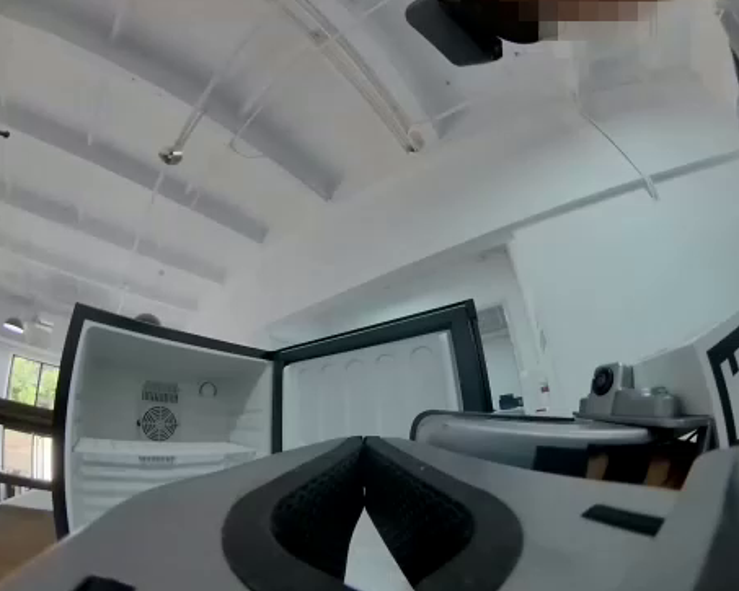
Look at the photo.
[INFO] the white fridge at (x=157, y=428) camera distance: 0.47 meters
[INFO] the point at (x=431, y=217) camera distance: 2.45 meters
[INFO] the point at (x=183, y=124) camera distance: 1.80 meters
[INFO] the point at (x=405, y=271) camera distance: 2.55 meters
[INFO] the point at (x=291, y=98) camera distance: 2.06 meters
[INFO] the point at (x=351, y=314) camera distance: 3.12 meters
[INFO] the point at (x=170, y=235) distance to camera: 3.05 meters
